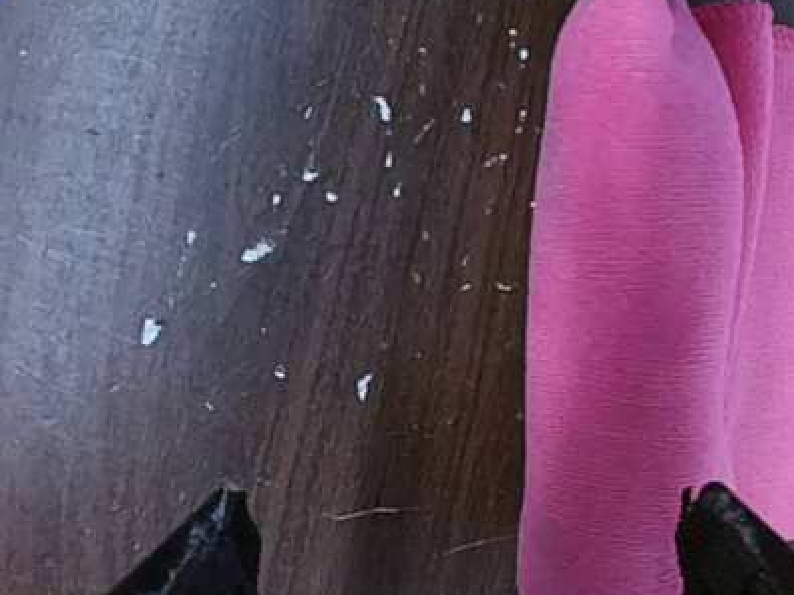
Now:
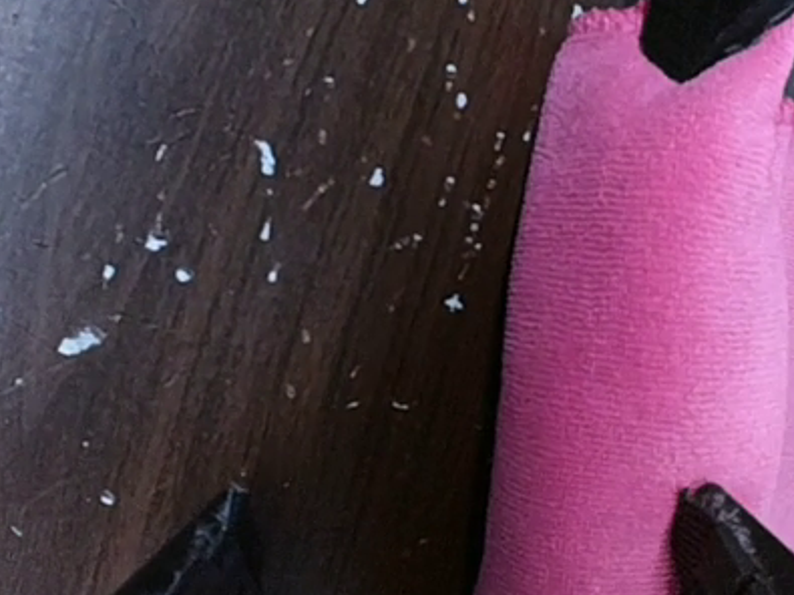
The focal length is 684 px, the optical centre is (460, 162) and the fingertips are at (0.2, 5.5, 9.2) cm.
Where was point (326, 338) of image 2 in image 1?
[441, 236]
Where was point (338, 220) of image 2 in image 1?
[441, 148]
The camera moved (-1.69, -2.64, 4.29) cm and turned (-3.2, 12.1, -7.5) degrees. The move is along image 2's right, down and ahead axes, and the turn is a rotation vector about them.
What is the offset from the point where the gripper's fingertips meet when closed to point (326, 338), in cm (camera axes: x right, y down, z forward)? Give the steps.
Same point in image 1: (441, 236)
Lens distortion: small
Without the rotation = (441, 236) rotated by (3.2, -12.1, 7.5) degrees = (287, 186)
Disparity in y = 186 - 338 = -152 px
Pixels from centre = 186 - 162 = 24 px
Depth = (focal length * move down - pixels from centre * move ahead) / disparity = (684 * (-2.64) - 24 * 4.29) / (-152) = (-1805.76 - 102.96) / (-152) = -1908.72 / (-152) = 12.6 cm
Right of the camera ~ -2.6 cm
Down from the camera ~ 3.4 cm
From the fingertips = (right, down, depth) - fingertips = (-2.6, 3.4, 12.6) - (0.2, 5.5, 9.2) = (-2.8, -2.1, 3.4) cm
Would closing now pinch that exact spot? no
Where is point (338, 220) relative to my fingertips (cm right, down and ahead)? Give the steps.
Same point in image 1: (441, 148)
Lens distortion: small
Without the rotation = (441, 148) rotated by (3.2, -12.1, 7.5) degrees = (298, 97)
Disparity in y = 97 - 220 = -123 px
Pixels from centre = 97 - 162 = -65 px
Depth = (focal length * move down - pixels from centre * move ahead) / disparity = (684 * (-2.64) - (-65) * 4.29) / (-123) = (-1805.76 - (-278.85)) / (-123) = -1526.91 / (-123) = 12.4 cm
Right of the camera = (x - centre x) * depth / focal length = (338 - 460) * 12.4 / 684 = -2.2 cm
Down from the camera = (y - centre y) * depth / focal length = (220 - 162) * 12.4 / 684 = 1.1 cm
From the fingertips = (right, down, depth) - fingertips = (-2.2, 1.1, 12.4) - (0.2, 5.5, 9.2) = (-2.4, -4.4, 3.2) cm
Would closing now pinch that exact spot? no
